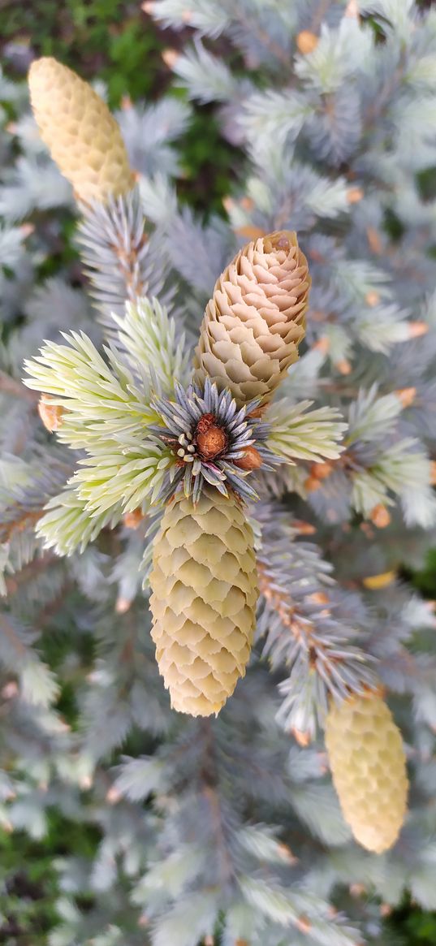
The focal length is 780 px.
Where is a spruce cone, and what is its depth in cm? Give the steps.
Position in the image: (204, 600)
Endpoints: (200, 715), (207, 490)
Span in pixels = sqrt((207 - 200)^2 + (715 - 490)^2) = 225 px
Actual span: about 7.2 cm
Depth = focal length * actual span / span in pixels = 780 * 7.2 / 225 = 25.0 cm
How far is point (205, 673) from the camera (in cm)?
24.6
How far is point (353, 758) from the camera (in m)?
0.32
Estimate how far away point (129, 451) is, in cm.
24.9
